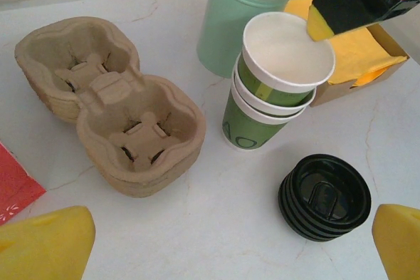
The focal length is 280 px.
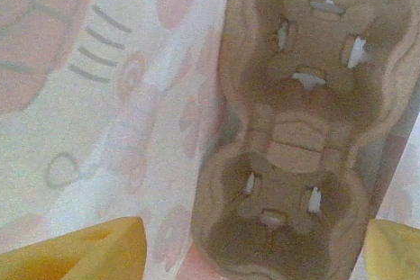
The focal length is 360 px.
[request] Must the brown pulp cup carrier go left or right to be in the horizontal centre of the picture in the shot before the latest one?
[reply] Right.
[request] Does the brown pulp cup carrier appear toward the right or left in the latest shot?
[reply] Right.
